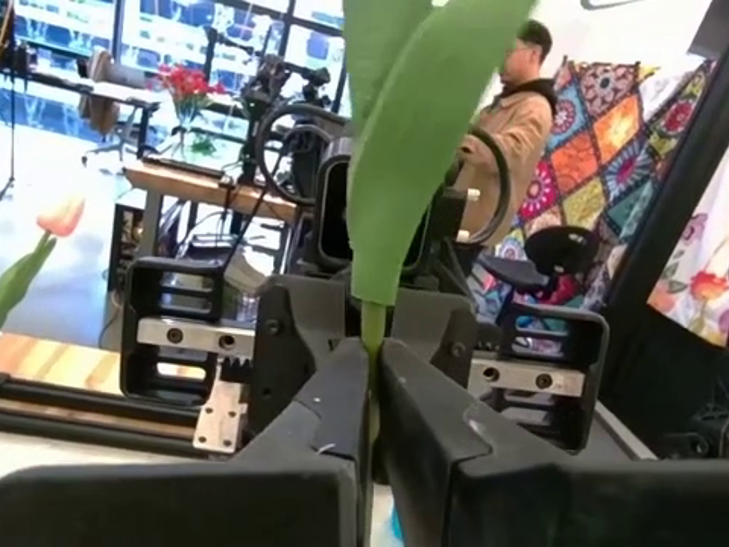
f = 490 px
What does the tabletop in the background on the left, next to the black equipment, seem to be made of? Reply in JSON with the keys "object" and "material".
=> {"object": "tabletop", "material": "wood"}
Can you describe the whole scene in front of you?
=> My gripper is closed on a green stem with broad leaves, and there is black robotic equipment right behind it. Further back is a bright room with large windows, a table, and a person in a tan jacket. Colorful patterned fabric hangs on the right.
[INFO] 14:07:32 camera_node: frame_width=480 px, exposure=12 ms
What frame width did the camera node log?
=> The camera node logged a frame width of 480 px.
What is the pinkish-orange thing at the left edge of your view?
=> It's a flower that looks like a tulip.
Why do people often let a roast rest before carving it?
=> Resting lets the juices settle back into the meat, so less runs out when it's cut.
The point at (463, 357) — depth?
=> about 0.6ft
